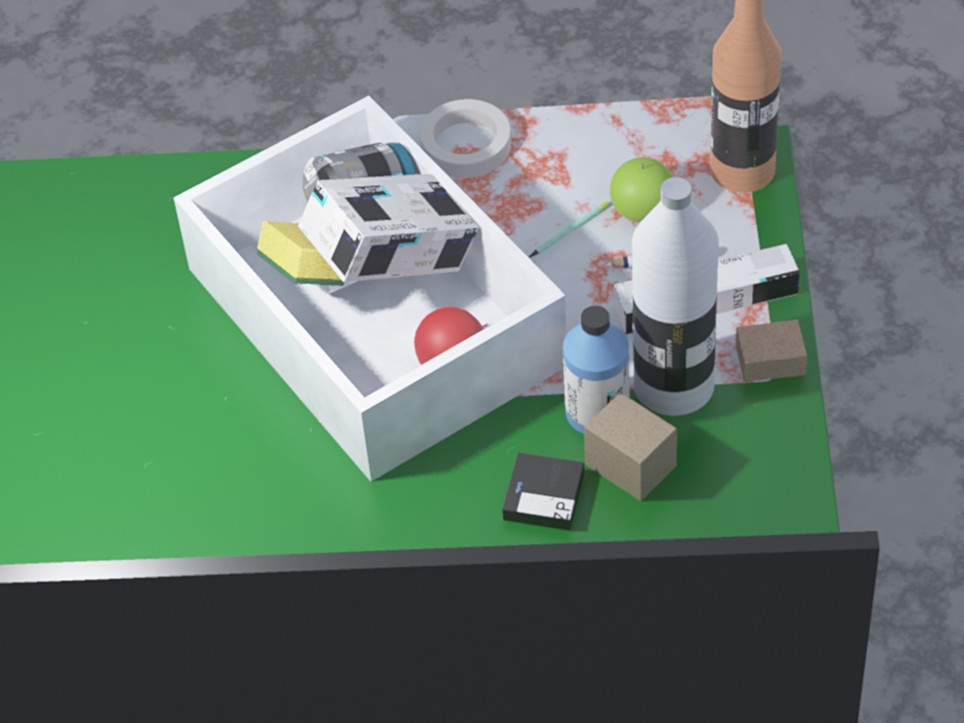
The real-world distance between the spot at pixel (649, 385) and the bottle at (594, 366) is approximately 0.3 ft.
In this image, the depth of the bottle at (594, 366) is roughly 8.4 ft.
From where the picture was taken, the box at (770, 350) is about 8.7 ft away.
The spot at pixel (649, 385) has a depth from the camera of 8.6 ft.
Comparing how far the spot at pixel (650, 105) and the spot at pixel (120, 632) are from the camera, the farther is the spot at pixel (650, 105).
